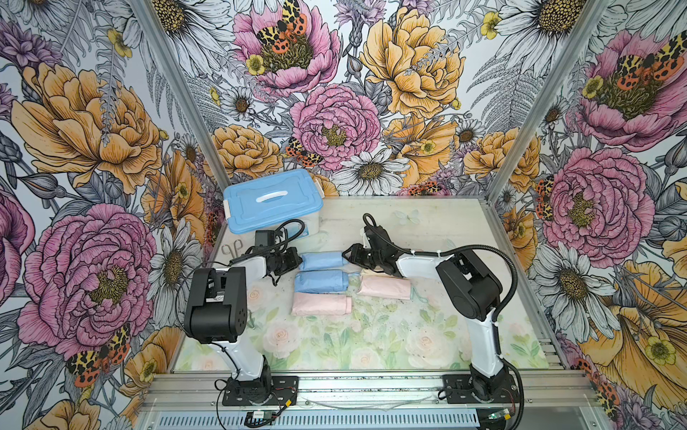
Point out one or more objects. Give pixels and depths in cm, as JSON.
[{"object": "metal wire tongs", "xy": [237, 239], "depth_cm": 107.9}]
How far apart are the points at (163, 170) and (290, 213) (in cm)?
39.6
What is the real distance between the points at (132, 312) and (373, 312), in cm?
67.4
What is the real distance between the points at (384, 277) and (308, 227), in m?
0.346
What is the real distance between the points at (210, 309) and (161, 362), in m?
0.517
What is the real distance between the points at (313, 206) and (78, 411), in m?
0.743
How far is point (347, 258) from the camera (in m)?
0.930
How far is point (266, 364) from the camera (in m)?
0.698
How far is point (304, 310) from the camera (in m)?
0.865
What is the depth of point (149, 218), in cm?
76.7
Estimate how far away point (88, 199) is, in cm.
58.4
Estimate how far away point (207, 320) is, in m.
0.484
